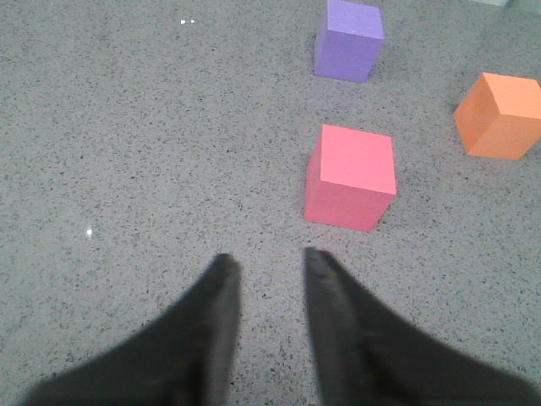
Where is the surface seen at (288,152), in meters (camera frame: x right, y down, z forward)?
(0.017, -0.031, 0.404)

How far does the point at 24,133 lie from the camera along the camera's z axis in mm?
369

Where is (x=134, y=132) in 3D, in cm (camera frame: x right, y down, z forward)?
(-12.8, -4.8, 38.9)

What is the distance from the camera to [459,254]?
0.367 metres

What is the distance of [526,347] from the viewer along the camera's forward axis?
326mm

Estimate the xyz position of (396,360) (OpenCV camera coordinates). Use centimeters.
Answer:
(1.9, 2.8, 6.5)

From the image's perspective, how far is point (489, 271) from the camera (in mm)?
361

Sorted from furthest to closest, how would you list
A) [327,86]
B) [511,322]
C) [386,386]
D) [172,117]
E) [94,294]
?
[327,86], [172,117], [511,322], [94,294], [386,386]

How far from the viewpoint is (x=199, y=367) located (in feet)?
0.238

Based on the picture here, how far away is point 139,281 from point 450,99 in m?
0.399

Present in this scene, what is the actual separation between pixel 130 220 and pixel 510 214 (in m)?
0.351

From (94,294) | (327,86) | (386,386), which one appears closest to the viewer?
(386,386)

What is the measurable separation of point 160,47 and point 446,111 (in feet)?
1.090

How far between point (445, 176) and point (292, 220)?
17.1cm

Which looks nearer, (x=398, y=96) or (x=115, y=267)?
(x=115, y=267)

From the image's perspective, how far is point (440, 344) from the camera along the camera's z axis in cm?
7.2

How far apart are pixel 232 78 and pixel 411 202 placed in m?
0.229

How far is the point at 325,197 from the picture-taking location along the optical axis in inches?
13.04

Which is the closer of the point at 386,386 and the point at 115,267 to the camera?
the point at 386,386

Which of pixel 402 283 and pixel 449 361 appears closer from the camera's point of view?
pixel 449 361

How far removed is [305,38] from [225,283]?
470 mm

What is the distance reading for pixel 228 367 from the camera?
0.324 ft

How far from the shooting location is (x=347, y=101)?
1.510ft
